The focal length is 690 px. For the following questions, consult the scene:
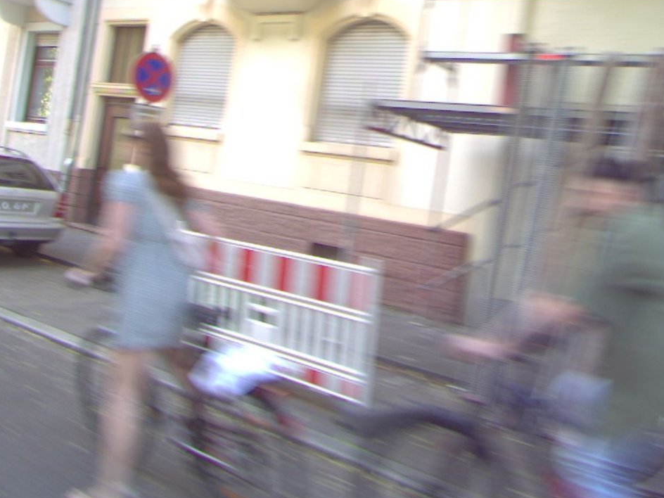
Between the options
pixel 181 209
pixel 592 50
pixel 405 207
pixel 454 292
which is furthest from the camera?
pixel 405 207

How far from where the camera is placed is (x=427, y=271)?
8.16 meters

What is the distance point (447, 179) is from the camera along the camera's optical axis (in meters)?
8.60

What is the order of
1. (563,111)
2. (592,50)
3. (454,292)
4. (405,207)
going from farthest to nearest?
(405,207)
(454,292)
(592,50)
(563,111)

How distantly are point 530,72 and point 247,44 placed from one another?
20.9 ft

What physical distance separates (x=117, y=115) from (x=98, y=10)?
203 centimetres

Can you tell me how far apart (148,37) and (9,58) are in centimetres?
469

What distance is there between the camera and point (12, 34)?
16.0 m

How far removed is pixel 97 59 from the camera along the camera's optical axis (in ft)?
46.0

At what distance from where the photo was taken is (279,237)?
34.2 ft

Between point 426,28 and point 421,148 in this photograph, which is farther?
point 421,148

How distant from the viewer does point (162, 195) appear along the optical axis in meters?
3.42

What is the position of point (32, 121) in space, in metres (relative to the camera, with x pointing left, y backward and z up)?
(6.08, -15.84, 2.60)

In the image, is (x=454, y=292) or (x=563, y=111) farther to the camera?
(x=454, y=292)

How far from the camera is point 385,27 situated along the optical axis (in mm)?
9615

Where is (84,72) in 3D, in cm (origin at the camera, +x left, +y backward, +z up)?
(456, -1408, 322)

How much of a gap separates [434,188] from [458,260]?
3.25ft

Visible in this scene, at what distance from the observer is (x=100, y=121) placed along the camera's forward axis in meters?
14.2

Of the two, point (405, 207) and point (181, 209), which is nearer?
point (181, 209)

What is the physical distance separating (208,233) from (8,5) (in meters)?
14.2

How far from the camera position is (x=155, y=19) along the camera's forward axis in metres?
12.8

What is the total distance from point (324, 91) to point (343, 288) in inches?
235

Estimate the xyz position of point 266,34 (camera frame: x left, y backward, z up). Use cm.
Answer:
(97, -1096, 321)
